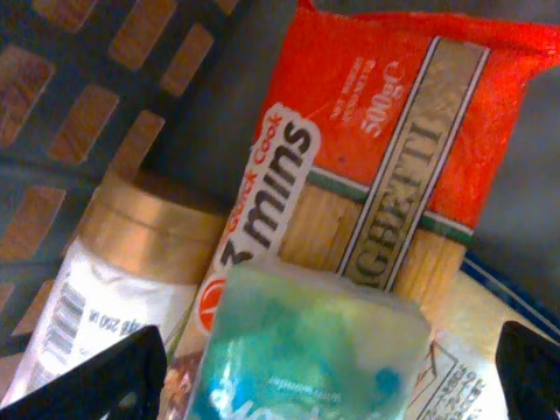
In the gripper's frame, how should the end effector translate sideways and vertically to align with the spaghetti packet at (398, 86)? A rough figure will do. Right by 19 mm; up by 56 mm.
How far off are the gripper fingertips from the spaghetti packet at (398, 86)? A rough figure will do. Around 74 mm.
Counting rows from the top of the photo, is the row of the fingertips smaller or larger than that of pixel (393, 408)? Smaller.
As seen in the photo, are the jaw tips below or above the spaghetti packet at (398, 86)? Below.
